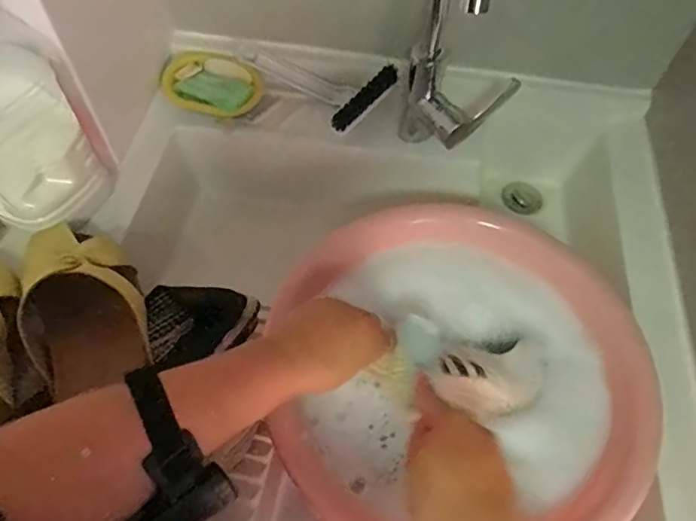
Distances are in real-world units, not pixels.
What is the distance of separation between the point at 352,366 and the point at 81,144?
34.9cm

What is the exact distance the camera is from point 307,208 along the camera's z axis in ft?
2.534

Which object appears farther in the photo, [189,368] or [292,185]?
[292,185]

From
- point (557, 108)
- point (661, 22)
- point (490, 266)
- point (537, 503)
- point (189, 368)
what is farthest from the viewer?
point (557, 108)

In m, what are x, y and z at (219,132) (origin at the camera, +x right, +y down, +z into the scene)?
(-0.168, -0.167, 0.696)

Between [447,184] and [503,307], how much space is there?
9.61 inches

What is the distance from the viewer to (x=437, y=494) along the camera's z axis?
0.343 metres

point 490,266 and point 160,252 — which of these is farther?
point 160,252

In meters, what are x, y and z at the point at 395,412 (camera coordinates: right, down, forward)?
(0.047, 0.150, 0.527)

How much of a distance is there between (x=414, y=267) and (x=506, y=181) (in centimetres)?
30.1

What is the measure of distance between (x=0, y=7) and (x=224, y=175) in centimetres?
32.3

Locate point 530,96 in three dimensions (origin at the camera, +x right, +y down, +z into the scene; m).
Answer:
(0.253, -0.226, 0.737)

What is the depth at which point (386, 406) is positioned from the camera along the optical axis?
53.0cm

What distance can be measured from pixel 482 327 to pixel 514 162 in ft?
1.044

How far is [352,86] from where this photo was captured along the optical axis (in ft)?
2.286

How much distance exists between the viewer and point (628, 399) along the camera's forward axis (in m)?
0.503

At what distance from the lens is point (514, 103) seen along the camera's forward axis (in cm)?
74.5

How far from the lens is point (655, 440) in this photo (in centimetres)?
47.8

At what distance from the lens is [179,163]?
685 millimetres

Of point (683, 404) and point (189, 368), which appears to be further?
point (683, 404)

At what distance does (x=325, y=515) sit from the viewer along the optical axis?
1.424 ft

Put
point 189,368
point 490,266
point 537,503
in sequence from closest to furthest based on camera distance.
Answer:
point 189,368, point 537,503, point 490,266

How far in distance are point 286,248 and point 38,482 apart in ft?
1.672
